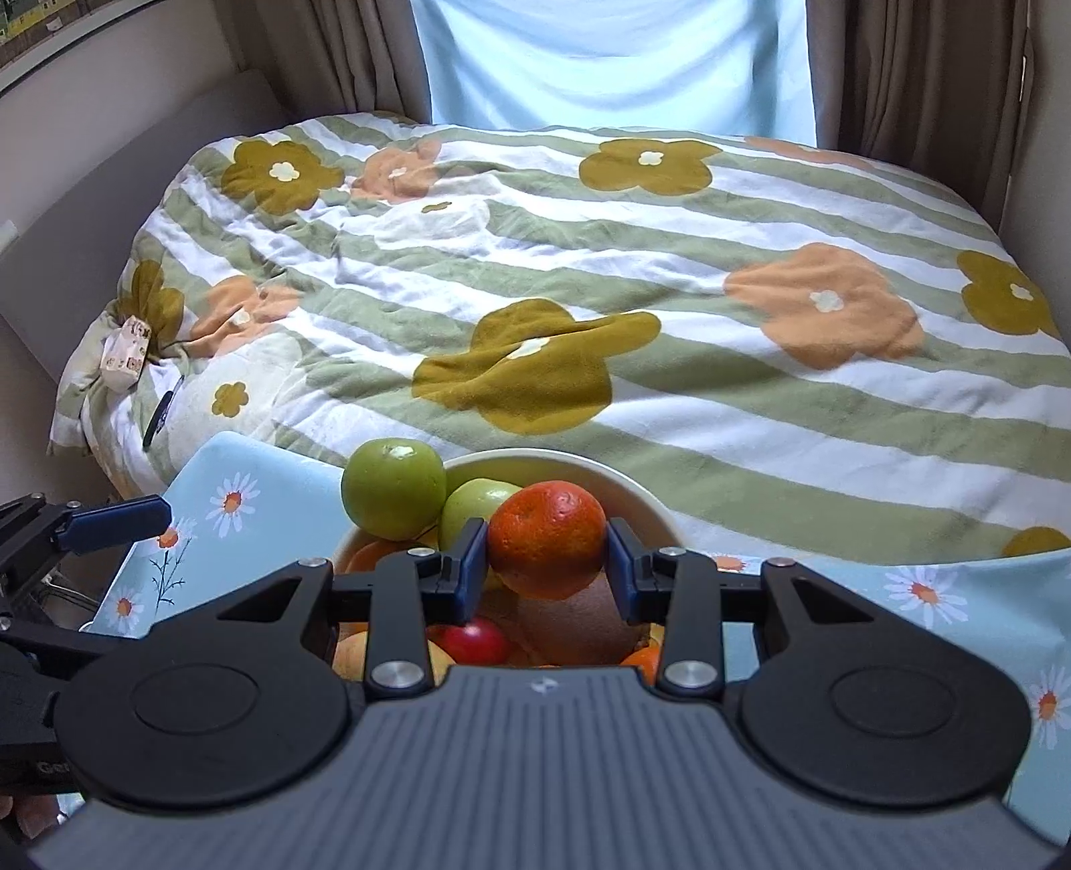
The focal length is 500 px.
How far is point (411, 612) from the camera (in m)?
0.07
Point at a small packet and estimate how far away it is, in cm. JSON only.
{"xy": [128, 345], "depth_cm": 76.4}
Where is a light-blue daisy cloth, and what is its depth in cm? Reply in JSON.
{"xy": [251, 506], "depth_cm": 32.4}
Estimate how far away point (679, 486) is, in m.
0.48
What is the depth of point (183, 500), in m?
0.33
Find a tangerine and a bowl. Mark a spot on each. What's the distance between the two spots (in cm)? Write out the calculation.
Tangerine: at (548, 533), depth ~ 12.9 cm
Bowl: at (522, 466), depth ~ 27.0 cm
Offset across the image ~ 1.2 cm
Depth offset = 27.0 - 12.9 = 14.1 cm
Total distance = sqrt(offset across the image**2 + depth offset**2) = sqrt(1.2**2 + 14.1**2) = 14.2 cm
